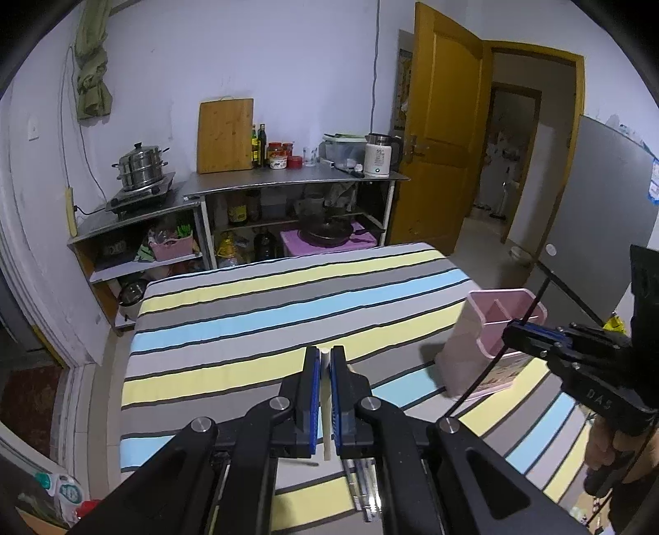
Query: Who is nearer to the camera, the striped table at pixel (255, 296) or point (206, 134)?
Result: The striped table at pixel (255, 296) is nearer.
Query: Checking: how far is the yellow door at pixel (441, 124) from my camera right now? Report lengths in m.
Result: The camera is 1.26 m from the yellow door at pixel (441, 124).
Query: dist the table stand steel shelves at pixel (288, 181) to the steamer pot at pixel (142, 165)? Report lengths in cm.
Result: Roughly 73 cm.
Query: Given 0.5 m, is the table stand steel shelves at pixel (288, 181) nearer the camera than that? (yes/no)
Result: No
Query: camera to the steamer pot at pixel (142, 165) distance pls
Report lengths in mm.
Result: Its depth is about 847 mm.
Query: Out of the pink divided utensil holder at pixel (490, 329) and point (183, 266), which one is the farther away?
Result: Point (183, 266), it's more distant.
